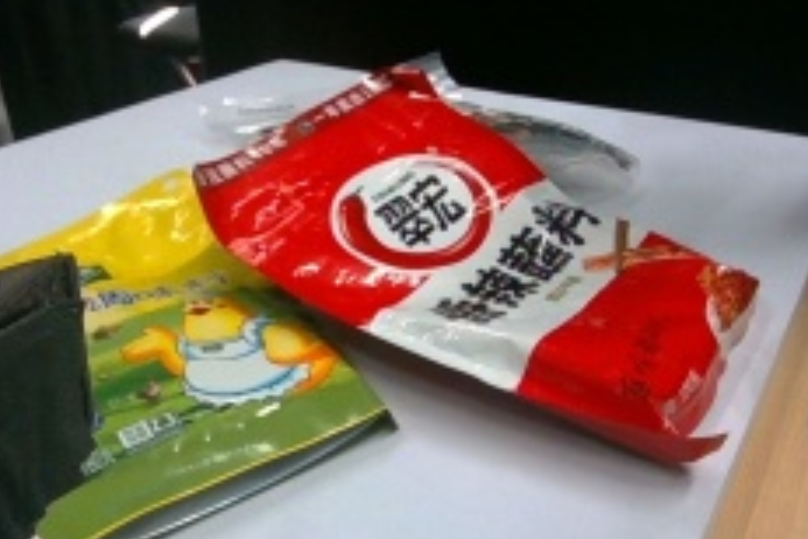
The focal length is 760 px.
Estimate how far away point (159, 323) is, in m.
0.28
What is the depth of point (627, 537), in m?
0.22
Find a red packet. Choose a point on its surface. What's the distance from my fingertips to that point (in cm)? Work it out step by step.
Where the fingertips would meet: at (450, 306), depth ≈ 11.2 cm
Red packet: at (383, 204), depth ≈ 32.8 cm
Forward = object depth − fingertip depth = 32.8 − 11.2 = 21.6 cm
Right of the fingertips ≈ -0.9 cm
Down from the fingertips ≈ -3.1 cm
Straight-line distance = √(forward² + right² + down²) = √(21.6² + (-0.9)² + (-3.1)²) = 21.8 cm
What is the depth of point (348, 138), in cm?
34.9
